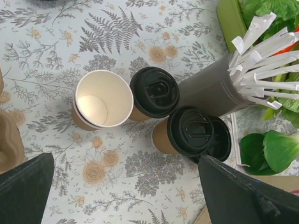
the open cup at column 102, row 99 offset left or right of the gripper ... 5 cm left
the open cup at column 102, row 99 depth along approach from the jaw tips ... 25 cm
